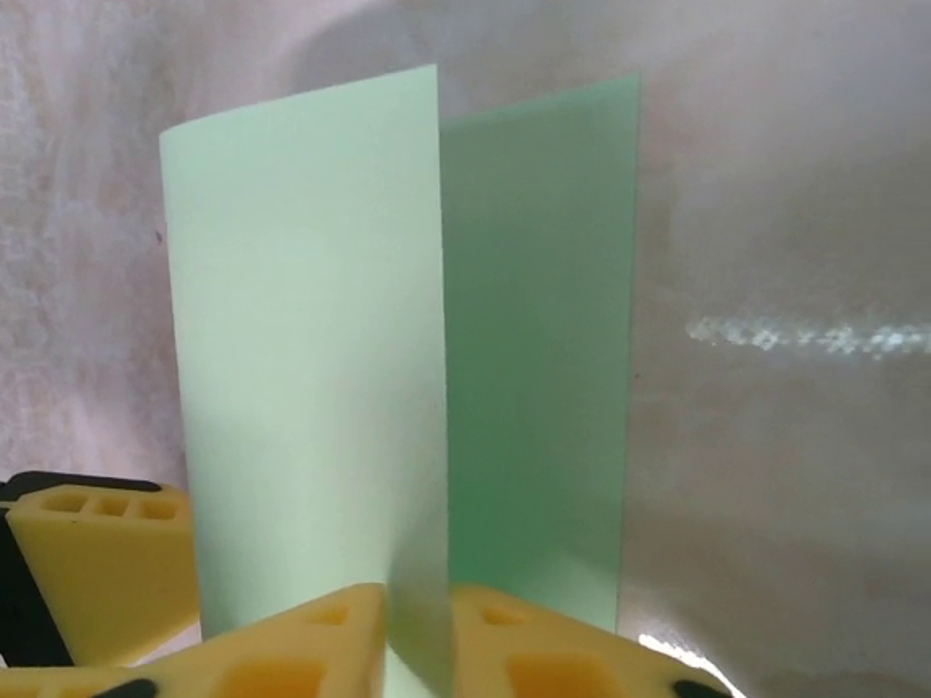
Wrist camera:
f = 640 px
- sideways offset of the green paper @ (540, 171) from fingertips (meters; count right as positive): 0.020
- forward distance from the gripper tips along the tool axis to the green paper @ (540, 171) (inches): 1.5
